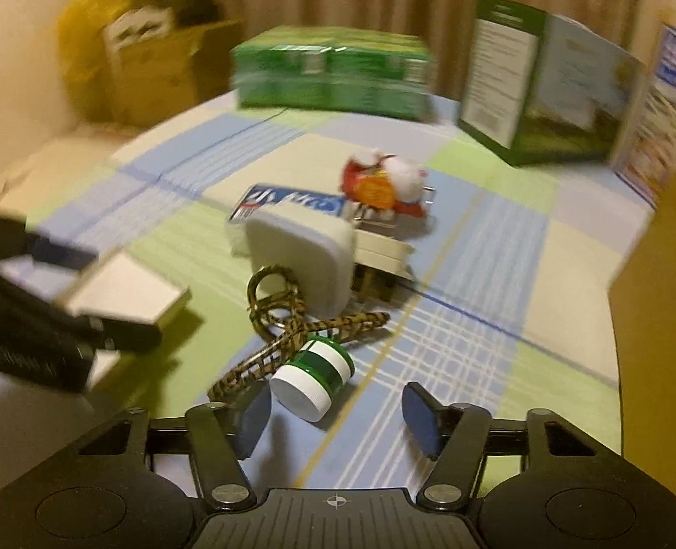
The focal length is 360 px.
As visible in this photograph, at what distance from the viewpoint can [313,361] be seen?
0.548 feet

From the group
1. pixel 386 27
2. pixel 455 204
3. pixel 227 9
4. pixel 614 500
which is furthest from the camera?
pixel 227 9

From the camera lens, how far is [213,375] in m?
0.188

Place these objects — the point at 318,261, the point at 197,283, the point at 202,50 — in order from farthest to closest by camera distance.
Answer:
1. the point at 202,50
2. the point at 197,283
3. the point at 318,261

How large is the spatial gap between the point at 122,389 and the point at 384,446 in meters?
0.150

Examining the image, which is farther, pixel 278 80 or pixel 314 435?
pixel 278 80

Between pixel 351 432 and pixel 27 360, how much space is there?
150 mm

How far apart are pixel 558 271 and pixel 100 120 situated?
1.666 m

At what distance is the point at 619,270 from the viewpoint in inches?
9.44

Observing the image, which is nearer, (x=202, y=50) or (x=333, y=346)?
(x=333, y=346)

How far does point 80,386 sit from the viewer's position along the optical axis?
104 mm

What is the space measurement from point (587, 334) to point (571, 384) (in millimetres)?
53

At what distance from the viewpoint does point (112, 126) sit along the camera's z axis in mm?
1171

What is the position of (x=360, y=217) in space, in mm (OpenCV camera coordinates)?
(16, -40, 253)

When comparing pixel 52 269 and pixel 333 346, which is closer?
pixel 333 346

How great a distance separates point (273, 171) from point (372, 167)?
0.137 metres

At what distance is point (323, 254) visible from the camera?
0.186 meters

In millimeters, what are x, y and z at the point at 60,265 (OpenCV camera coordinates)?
(-182, -10, 189)

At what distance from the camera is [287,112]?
466 millimetres

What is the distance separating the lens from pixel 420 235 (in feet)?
0.940

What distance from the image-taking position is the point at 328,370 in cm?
16.7

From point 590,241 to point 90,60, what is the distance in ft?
5.419

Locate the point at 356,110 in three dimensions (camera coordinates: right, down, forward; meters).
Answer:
(0.026, -0.227, 0.467)
